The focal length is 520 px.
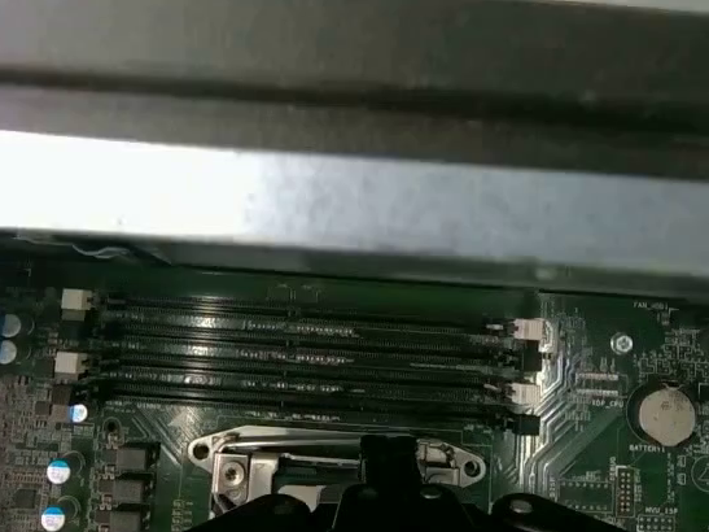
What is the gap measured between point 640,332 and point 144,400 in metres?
0.178

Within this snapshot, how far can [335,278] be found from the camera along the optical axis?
0.183 m

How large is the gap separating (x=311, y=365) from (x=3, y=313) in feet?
0.364

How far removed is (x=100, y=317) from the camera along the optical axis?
171 millimetres

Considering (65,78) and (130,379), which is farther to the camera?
(130,379)

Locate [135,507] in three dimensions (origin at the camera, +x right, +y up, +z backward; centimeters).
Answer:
(-7.4, -8.2, -17.3)

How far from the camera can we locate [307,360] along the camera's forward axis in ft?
0.590

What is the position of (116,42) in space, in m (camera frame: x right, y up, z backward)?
(-0.016, 0.015, -0.035)

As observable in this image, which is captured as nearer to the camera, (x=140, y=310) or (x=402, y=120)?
(x=402, y=120)

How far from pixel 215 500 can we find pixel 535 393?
11.1cm

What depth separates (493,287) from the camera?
184 millimetres

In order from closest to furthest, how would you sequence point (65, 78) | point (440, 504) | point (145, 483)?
point (65, 78), point (440, 504), point (145, 483)

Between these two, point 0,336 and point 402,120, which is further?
point 0,336

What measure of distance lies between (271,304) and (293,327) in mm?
11

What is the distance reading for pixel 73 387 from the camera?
6.35 inches

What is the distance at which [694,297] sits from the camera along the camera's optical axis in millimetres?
182

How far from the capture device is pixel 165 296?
18.1 centimetres

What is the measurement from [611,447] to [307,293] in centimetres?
12.0

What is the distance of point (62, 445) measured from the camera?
17.7cm

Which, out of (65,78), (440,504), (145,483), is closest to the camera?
(65,78)

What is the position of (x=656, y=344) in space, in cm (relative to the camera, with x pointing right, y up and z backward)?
(10.9, -2.8, -18.4)

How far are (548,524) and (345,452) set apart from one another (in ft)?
0.289

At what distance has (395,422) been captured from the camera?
177mm
